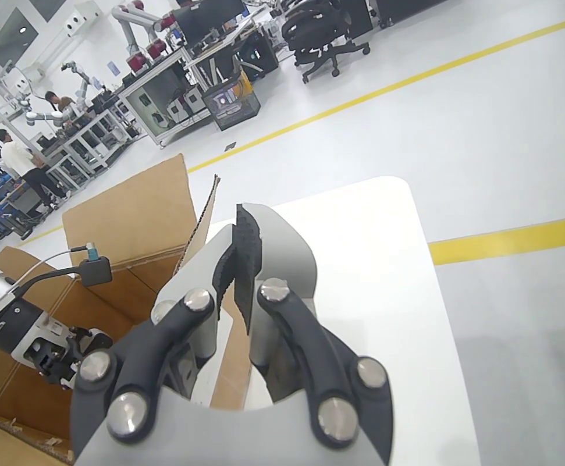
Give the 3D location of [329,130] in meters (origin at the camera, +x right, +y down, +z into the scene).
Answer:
(0.317, -0.727, 2.040)

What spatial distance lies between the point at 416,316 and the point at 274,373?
30.7 centimetres

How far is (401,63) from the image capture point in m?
2.21

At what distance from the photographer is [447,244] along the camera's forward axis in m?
1.09

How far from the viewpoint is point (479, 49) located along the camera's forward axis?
1.85m

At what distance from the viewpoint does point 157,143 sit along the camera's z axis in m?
3.62

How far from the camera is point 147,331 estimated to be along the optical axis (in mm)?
71

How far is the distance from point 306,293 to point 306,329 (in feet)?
0.06

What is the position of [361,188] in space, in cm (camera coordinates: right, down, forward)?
(13.7, -8.0, 53.3)

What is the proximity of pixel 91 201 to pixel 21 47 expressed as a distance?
6.63 meters

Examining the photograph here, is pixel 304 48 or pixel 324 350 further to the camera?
pixel 304 48

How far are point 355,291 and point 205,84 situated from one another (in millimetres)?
3275

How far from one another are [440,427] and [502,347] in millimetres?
731

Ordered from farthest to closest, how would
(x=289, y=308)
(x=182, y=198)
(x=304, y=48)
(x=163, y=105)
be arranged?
1. (x=163, y=105)
2. (x=304, y=48)
3. (x=182, y=198)
4. (x=289, y=308)

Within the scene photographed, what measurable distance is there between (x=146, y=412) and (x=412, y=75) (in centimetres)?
243.0

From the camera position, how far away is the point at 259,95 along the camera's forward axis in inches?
132.48

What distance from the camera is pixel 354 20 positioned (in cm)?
292.0

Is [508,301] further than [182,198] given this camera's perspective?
Yes

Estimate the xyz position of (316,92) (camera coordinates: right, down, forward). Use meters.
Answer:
(0.295, -1.298, 2.617)

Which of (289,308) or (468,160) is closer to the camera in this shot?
(289,308)

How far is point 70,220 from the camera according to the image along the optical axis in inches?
17.28

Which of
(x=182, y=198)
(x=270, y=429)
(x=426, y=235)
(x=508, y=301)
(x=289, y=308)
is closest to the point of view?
(x=270, y=429)

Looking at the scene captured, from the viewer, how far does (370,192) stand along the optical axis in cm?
51.7
